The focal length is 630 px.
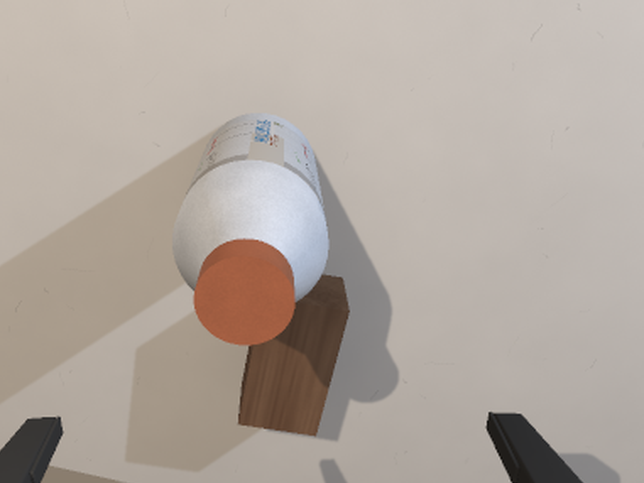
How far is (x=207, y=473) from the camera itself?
1.255ft

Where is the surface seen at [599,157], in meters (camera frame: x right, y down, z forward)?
(0.132, -0.040, 0.318)

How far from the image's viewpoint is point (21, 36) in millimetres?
279

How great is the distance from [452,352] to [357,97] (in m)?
0.152

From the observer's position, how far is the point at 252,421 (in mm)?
324

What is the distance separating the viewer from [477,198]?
0.322 metres

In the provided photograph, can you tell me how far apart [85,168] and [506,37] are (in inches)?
8.02

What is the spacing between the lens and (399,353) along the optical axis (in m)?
0.355

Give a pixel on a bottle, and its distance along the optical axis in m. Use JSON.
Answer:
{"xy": [252, 228], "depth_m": 0.197}

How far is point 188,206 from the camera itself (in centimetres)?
21.3

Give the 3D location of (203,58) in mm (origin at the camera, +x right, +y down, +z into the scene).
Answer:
(-54, -83, 288)

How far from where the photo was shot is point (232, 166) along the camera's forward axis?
21.9 centimetres

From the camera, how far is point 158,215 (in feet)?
1.034

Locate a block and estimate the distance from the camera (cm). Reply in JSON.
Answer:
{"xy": [296, 363], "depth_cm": 31.2}
